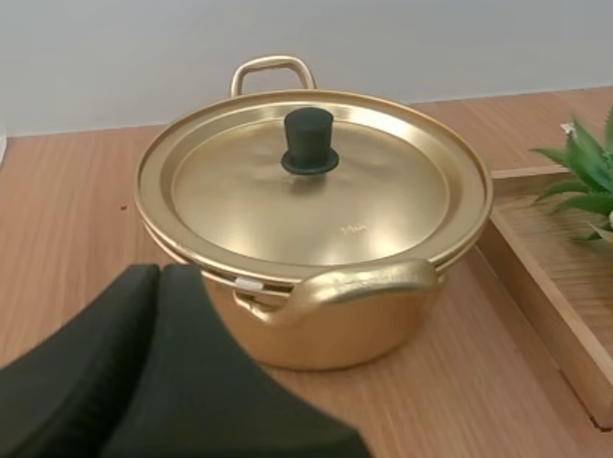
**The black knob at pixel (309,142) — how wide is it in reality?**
Looks like 2.1cm.

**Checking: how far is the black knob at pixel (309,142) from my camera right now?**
The black knob at pixel (309,142) sits about 27.6cm away.

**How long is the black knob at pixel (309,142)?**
Estimated 3.3cm.

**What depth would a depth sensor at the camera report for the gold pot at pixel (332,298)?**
The gold pot at pixel (332,298) sits about 19.9cm away.

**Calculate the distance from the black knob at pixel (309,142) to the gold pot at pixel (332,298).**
It comes to 9.5cm.

